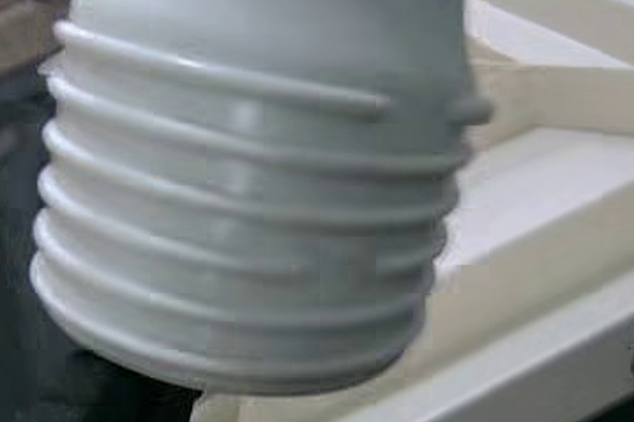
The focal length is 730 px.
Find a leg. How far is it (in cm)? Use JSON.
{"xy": [251, 142], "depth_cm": 6.2}
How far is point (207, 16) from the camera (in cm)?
6.4
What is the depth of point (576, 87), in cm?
32.9
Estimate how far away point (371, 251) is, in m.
0.071
